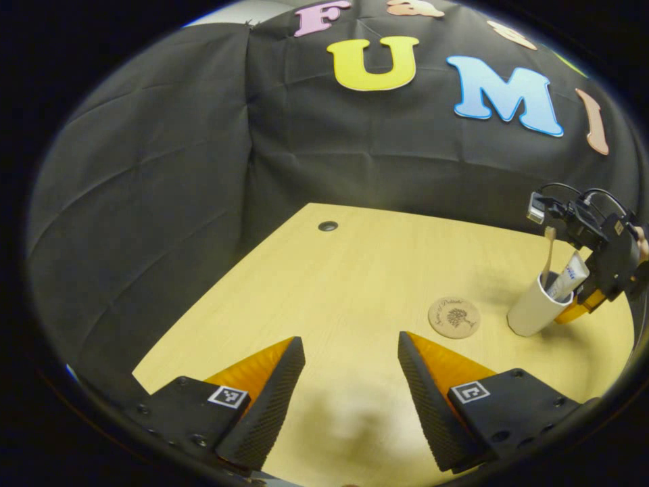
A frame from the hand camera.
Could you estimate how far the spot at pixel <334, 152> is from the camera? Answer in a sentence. From where the picture was taken, the spot at pixel <334, 152> is about 77.2 cm away.
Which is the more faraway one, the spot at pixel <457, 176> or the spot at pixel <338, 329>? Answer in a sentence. When the spot at pixel <457, 176> and the spot at pixel <338, 329> are compared by camera distance, the farther is the spot at pixel <457, 176>.
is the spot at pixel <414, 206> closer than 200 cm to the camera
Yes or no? Yes
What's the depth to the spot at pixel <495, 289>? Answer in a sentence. The distance from the camera to the spot at pixel <495, 289> is 37.3 cm.
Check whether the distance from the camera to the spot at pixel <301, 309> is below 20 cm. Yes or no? No
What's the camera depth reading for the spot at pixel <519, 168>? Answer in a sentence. The camera depth at the spot at pixel <519, 168> is 49.0 cm.
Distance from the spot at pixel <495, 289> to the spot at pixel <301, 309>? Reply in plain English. Straight-line distance, the spot at pixel <301, 309> to the spot at pixel <495, 289>: 43.8 cm.
